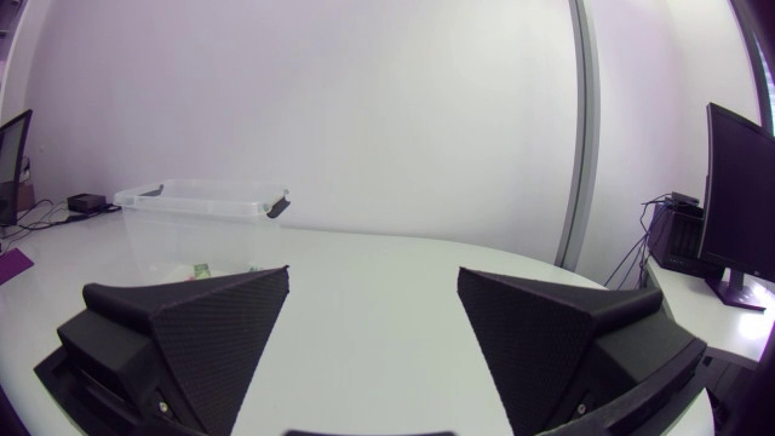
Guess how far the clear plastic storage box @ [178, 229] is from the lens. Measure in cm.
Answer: 31.3 cm
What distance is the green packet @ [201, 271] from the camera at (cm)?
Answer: 33.8 cm
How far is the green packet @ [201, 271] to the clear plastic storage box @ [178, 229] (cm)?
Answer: 7.2 cm
